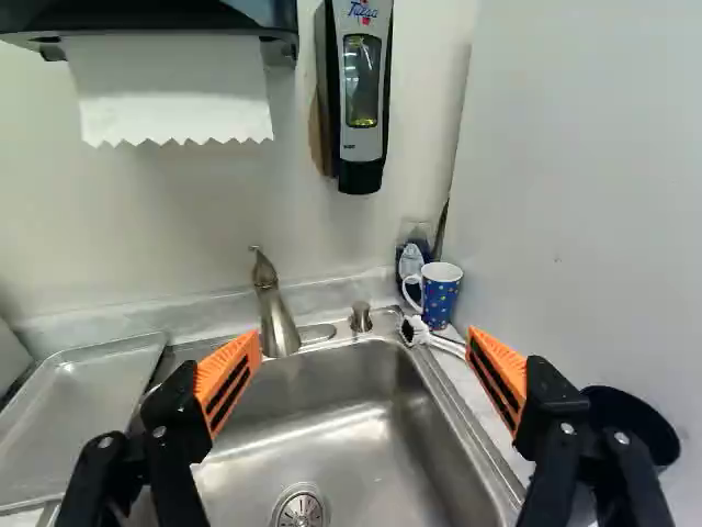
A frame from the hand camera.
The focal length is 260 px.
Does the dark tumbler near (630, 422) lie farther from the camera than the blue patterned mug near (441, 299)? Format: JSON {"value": false}
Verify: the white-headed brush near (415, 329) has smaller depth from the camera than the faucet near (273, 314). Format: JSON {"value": false}
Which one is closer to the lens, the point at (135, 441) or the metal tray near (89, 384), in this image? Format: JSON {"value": "point at (135, 441)"}
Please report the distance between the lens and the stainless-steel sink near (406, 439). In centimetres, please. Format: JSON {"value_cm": 57.4}
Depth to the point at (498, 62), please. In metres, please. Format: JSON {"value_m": 0.410}
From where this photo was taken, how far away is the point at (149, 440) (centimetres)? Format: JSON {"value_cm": 9.9}
